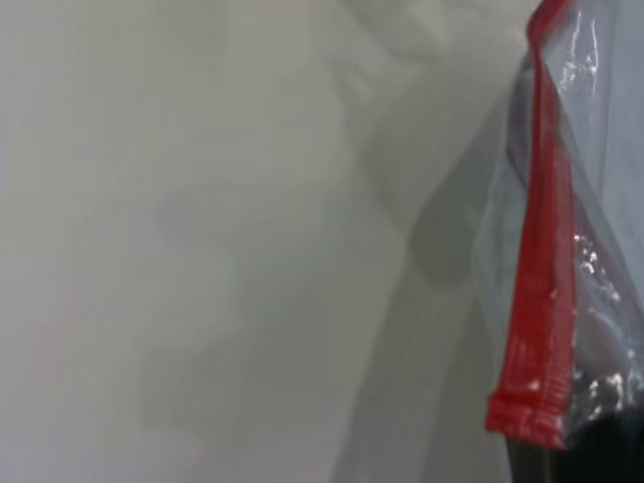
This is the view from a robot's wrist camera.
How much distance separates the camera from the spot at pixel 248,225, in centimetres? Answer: 29.9 cm, roughly.
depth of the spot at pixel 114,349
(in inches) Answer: About 10.2 in from the camera.
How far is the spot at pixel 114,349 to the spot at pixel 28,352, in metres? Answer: Just about 0.033 m.
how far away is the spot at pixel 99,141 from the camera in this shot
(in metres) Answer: Roughly 0.318 m.
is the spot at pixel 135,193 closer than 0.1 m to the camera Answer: no
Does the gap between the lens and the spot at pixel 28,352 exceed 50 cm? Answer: no
